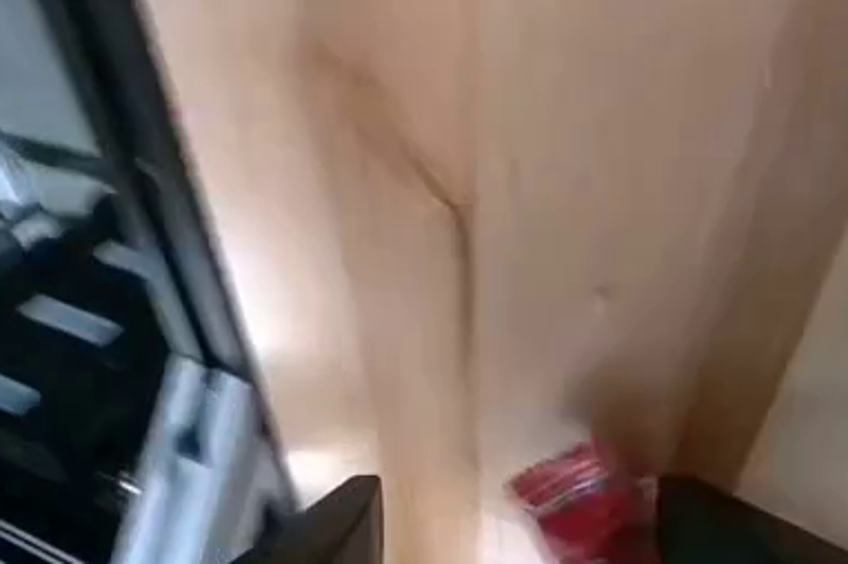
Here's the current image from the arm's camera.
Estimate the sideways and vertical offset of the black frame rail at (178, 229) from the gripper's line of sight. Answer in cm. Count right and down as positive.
-6.0, -3.6

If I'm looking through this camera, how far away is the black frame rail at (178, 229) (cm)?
12.5

